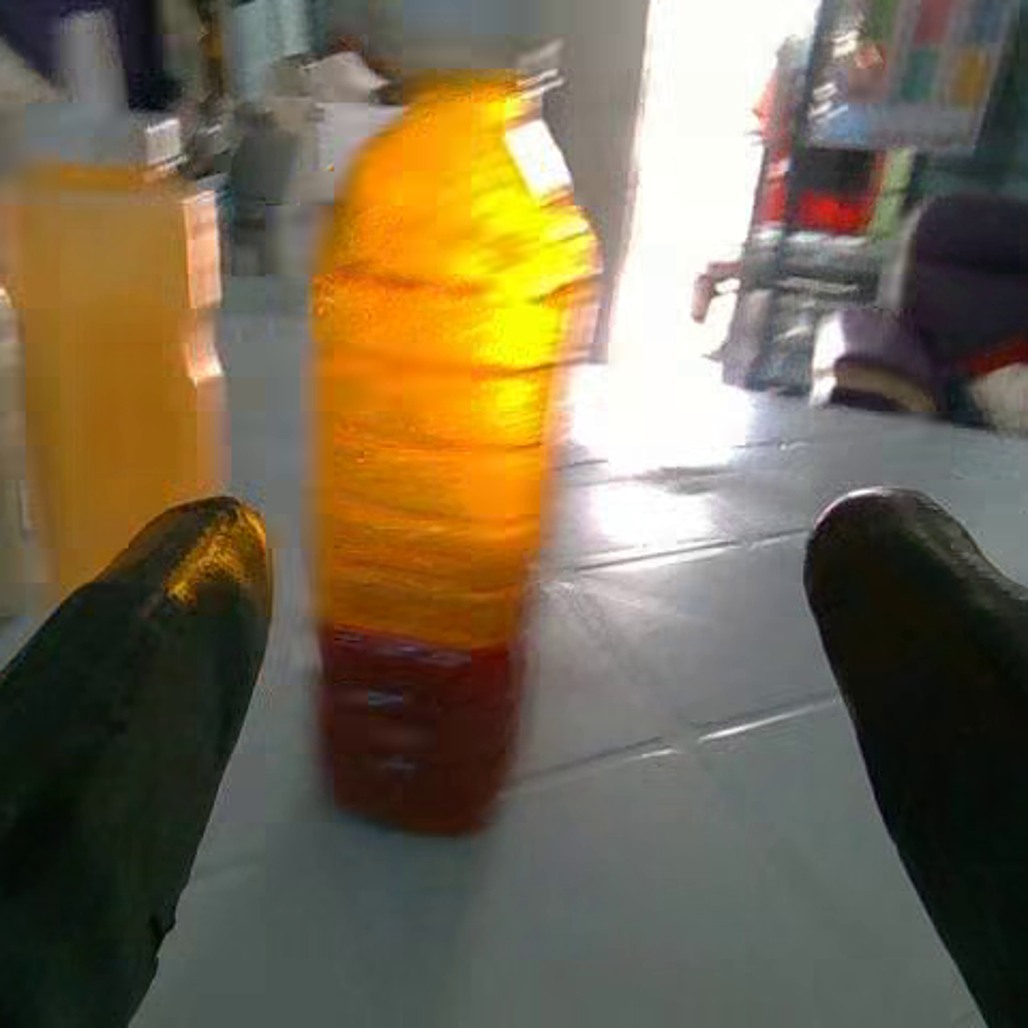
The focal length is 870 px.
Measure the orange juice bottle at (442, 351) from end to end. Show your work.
Real size ≈ 17.6 cm
Opposite edges: (360, 811), (492, 71)
Size in pixels = √((492 - 360)² + (811 - 71)²) = 752 px
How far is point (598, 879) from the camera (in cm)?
21.6
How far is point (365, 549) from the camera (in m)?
0.20
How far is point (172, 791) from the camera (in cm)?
7.1
